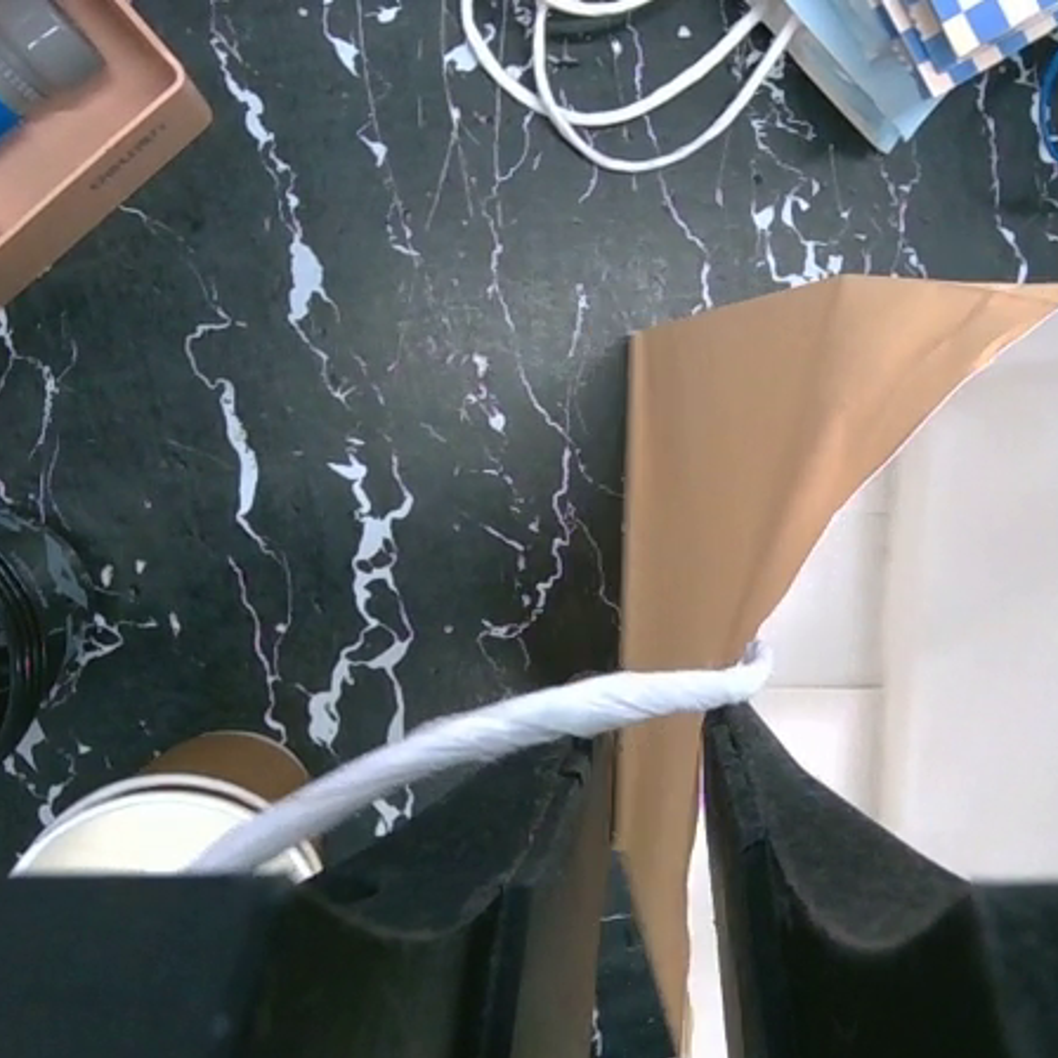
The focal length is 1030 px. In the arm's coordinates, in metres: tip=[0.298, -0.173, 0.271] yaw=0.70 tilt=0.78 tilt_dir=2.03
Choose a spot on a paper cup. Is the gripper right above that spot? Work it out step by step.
Paper cup: at (140, 827)
Where the gripper would land: (509, 544)
Gap right in the picture ≈ -0.111 m
Gap up in the picture ≈ -0.067 m
Picture right, in the arm's axes = (cos(yaw), sin(yaw)) = (cos(0.70), sin(0.70)) = (0.765, 0.644)
Picture up, in the arm's axes = (-sin(yaw), cos(yaw)) = (-0.644, 0.765)
Move = gap right · picture right + gap up · picture up = -0.111 · (0.765, 0.644) + (-0.067) · (-0.644, 0.765) = (-0.042, -0.123) m
Target = tip + move = (0.298, -0.173) + (-0.042, -0.123) = (0.256, -0.296) m
Length of the move = √((-0.042)² + (-0.123)²) = 0.130 m
Lined up (within 0.02 m)? 0.130 ≥ 0.02, so no
